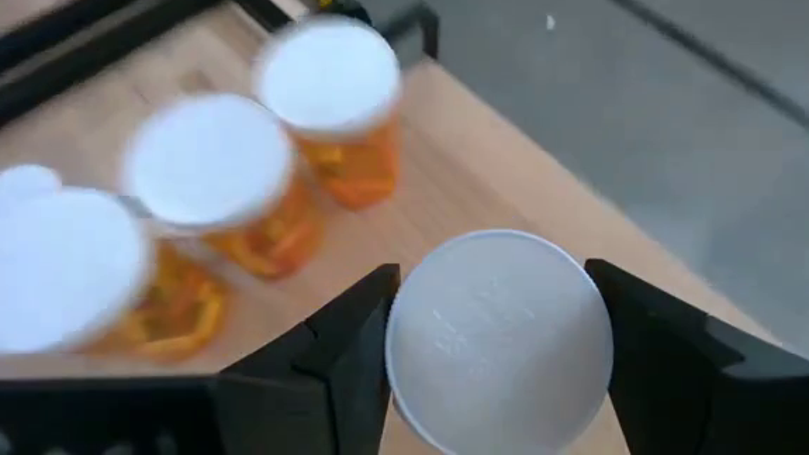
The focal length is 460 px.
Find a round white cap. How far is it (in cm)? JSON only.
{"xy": [208, 161], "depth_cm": 13.4}
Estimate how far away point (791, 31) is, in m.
1.645
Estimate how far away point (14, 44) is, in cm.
38.6
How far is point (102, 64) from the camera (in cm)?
40.1
